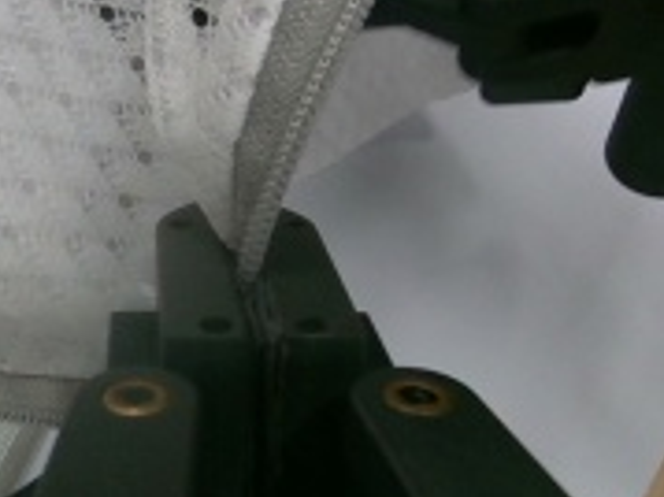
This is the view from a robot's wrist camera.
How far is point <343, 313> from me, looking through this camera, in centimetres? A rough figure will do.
Depth: 8 cm.
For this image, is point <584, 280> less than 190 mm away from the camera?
No
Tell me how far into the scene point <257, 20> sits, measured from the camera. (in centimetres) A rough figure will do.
Depth: 9 cm.
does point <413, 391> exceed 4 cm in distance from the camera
Yes
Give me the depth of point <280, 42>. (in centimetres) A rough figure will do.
The depth is 9 cm.
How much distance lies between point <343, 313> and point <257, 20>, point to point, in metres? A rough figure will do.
About 0.03 m, straight-line.
